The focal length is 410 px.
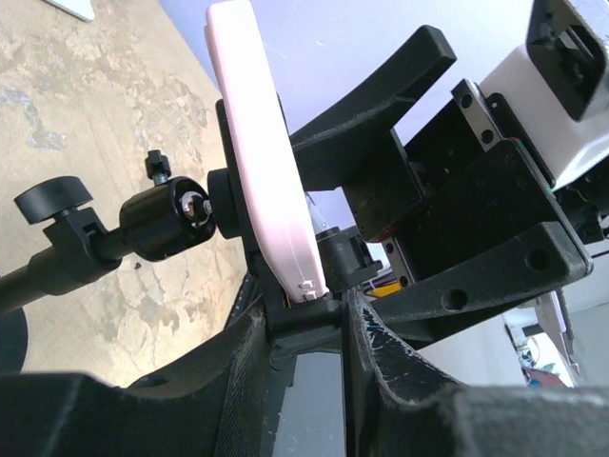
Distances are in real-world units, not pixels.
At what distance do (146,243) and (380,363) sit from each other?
134mm

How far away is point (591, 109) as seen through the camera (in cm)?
13.8

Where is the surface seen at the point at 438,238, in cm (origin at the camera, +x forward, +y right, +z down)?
(19.1, 6.4, 0.5)

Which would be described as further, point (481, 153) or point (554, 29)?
point (481, 153)

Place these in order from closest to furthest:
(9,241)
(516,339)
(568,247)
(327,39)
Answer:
(568,247) < (9,241) < (327,39) < (516,339)

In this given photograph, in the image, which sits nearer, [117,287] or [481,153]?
[481,153]

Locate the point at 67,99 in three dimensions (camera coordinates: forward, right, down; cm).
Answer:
(39.4, -21.9, -11.9)

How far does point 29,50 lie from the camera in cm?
37.8

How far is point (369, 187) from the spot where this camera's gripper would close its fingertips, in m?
0.09

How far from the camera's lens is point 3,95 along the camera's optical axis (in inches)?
13.39

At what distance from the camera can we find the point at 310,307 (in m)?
0.13

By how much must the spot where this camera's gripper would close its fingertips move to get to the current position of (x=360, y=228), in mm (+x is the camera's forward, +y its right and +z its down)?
(96, 30, -26)

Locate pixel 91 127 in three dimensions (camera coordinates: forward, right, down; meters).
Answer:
(0.407, -0.203, -0.097)

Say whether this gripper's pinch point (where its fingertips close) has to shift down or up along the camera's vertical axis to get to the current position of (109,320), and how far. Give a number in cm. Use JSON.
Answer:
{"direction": "down", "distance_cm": 4.8}

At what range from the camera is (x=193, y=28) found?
0.67 meters

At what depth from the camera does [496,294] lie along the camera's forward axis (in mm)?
143

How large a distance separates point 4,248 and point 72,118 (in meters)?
0.15

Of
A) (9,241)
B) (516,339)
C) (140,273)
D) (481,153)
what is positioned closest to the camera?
(481,153)

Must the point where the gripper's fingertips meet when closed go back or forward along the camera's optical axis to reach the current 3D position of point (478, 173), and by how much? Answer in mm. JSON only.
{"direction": "forward", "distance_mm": 20}

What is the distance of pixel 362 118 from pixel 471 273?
3.37 inches

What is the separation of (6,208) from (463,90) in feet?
1.03

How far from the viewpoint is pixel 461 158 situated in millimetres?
190

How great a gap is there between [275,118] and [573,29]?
0.10 meters

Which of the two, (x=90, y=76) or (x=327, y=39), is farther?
(x=327, y=39)

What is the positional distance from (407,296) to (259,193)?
3.19 inches

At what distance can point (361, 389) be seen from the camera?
33 millimetres

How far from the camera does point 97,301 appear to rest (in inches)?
13.37
